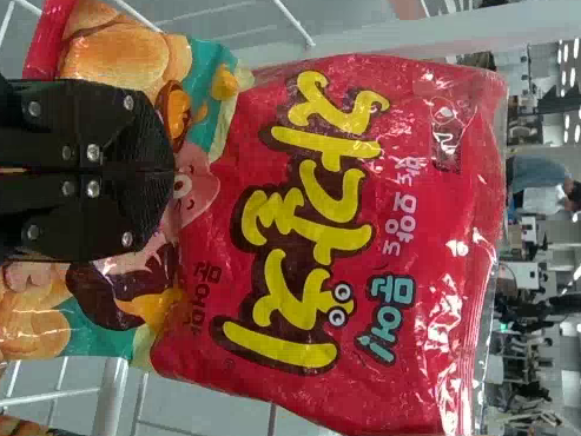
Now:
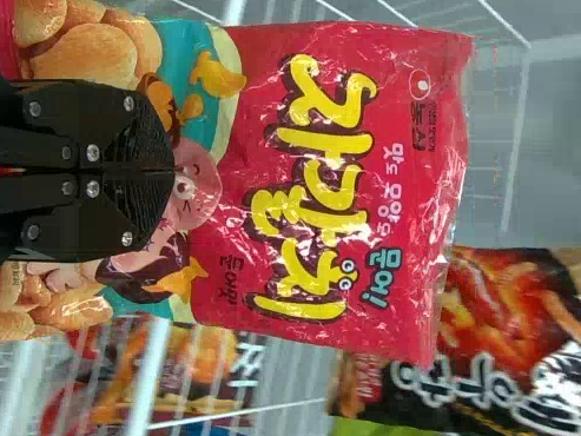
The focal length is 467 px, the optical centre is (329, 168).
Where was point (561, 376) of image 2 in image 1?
out of view
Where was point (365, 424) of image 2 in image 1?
out of view
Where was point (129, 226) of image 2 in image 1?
on the gripper
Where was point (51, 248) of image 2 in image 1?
on the gripper
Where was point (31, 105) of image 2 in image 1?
on the gripper
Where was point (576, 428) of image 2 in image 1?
out of view
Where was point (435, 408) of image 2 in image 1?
out of view
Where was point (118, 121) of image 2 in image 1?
on the gripper
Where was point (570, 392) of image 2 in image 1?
out of view
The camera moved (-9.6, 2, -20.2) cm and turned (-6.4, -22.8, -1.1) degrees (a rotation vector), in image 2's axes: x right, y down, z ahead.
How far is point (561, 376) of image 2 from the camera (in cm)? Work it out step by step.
In image 1: out of view, so can't triangulate
Estimated depth: about 31.4 cm
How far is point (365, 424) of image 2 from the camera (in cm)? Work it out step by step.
In image 1: out of view, so can't triangulate
Estimated depth: about 39.4 cm
